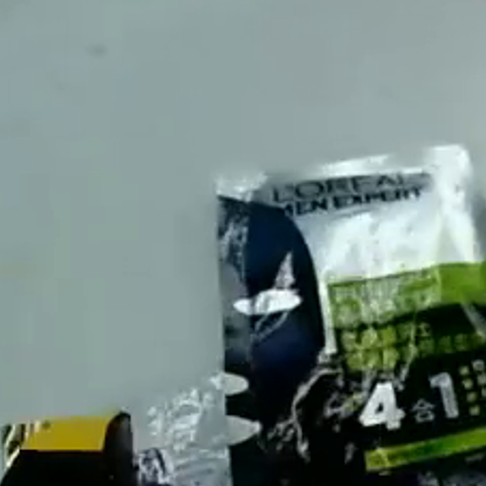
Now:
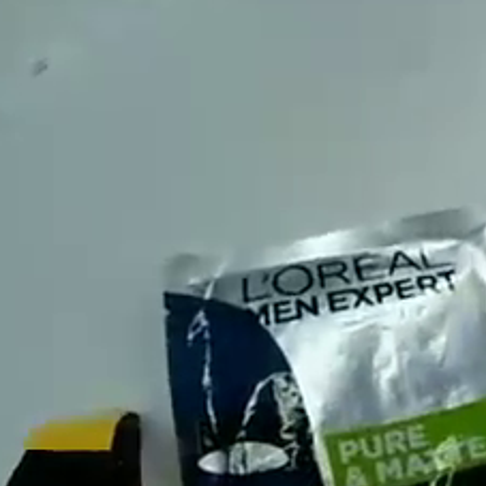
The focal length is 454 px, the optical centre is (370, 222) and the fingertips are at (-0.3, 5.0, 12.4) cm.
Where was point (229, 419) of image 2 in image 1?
[257, 279]
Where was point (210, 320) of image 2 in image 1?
[249, 215]
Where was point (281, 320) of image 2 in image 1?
[300, 212]
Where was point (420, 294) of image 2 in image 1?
[397, 200]
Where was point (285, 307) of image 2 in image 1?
[304, 205]
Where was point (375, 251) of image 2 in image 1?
[367, 174]
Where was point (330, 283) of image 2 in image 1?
[335, 191]
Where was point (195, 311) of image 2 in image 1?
[238, 210]
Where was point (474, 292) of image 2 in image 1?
[435, 202]
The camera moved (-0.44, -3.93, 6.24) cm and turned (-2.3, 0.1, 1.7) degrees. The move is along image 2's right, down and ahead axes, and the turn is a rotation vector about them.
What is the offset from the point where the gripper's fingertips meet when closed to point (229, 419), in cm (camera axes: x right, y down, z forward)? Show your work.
Match in image 1: (257, 279)
Lens distortion: too large to triangulate
Depth by eye ≈ 11.4 cm
Right of the camera ≈ -3.9 cm
Down from the camera ≈ 5.5 cm
From the fingertips = (right, down, depth) - fingertips = (-3.9, 5.5, 11.4) - (-0.3, 5.0, 12.4) = (-3.6, 0.5, -1.0) cm
Between the fingers? maybe
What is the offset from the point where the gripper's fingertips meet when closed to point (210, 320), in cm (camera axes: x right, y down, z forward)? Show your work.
Match in image 1: (249, 215)
Lens distortion: significant, but it mostly cancels in the depth
Corrected for the turn = (249, 215) rotated by (2.3, -0.1, -1.7) degrees = (248, 200)
Shift in y = 200 - 320 = -120 px
Pixels from centre = 200 - 222 = -22 px
Depth = (focal length · move down - pixels from centre · move ahead) / shift = (454 · (-3.93) - (-22) · 6.24) / (-120) = (-1784.22 - (-137.28)) / (-120) = -1646.94 / (-120) = 13.7 cm
Right of the camera ≈ -5.1 cm
Down from the camera ≈ 3.1 cm
From the fingertips = (right, down, depth) - fingertips = (-5.1, 3.1, 13.7) - (-0.3, 5.0, 12.4) = (-4.8, -1.9, 1.3) cm
Between the fingers? no
